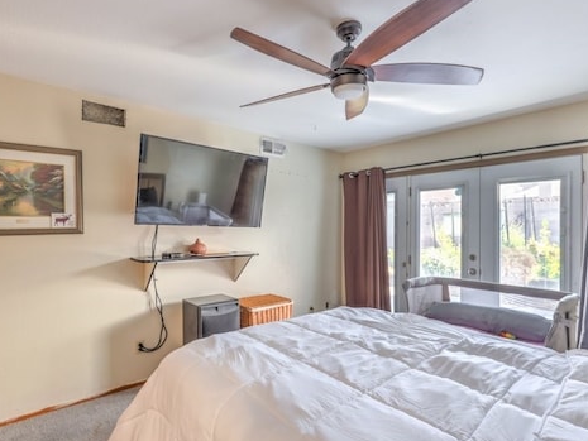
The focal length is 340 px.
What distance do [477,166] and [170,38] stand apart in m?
2.85

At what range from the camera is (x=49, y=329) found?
7.56ft

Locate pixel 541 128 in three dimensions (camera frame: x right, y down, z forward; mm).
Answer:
(2061, -766, 3031)

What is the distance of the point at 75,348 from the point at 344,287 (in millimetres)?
2995

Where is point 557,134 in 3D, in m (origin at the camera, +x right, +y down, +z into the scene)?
(2.13, -0.69, 2.96)

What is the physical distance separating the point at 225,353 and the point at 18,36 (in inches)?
79.4

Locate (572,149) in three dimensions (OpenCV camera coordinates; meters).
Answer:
(2.16, -0.54, 2.83)

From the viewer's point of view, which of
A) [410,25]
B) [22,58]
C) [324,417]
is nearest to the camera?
[324,417]

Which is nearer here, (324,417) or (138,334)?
(324,417)

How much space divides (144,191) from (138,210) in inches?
6.1

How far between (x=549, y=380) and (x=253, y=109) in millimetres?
2605

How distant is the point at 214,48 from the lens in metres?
1.93

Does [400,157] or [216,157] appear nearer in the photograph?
[216,157]

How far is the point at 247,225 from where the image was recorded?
3323 mm

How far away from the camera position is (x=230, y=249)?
3.38m

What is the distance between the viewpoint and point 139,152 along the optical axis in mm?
2516

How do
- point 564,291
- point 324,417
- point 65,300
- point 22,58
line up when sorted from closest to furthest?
point 324,417, point 22,58, point 65,300, point 564,291

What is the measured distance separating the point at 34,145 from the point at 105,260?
961mm

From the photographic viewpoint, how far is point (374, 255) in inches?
152

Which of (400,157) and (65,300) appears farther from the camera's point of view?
(400,157)

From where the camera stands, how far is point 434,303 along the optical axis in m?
3.41

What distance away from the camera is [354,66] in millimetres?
1627

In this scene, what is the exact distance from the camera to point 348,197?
4188 mm
